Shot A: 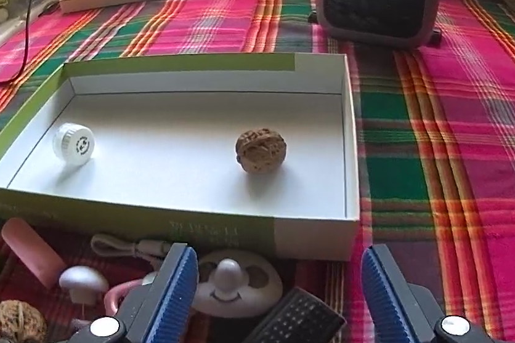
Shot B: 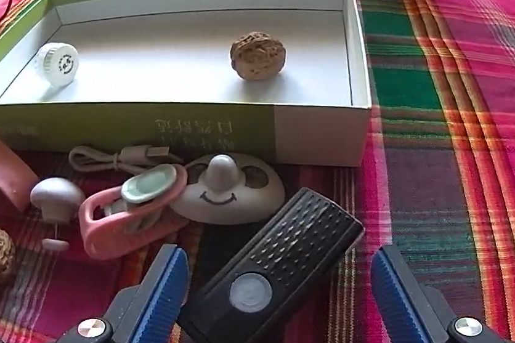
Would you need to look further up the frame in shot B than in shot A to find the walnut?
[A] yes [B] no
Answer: [A]
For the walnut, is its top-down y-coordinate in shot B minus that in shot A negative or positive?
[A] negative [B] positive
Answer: [A]
